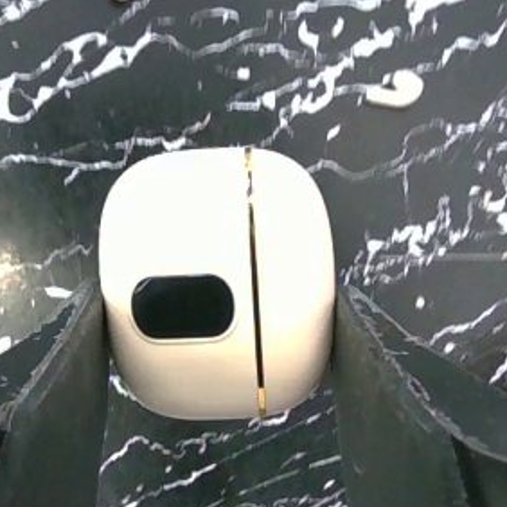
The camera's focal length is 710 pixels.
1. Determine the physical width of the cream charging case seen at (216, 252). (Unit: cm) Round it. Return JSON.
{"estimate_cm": 4}
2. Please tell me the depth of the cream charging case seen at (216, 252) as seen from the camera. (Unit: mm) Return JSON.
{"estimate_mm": 128}
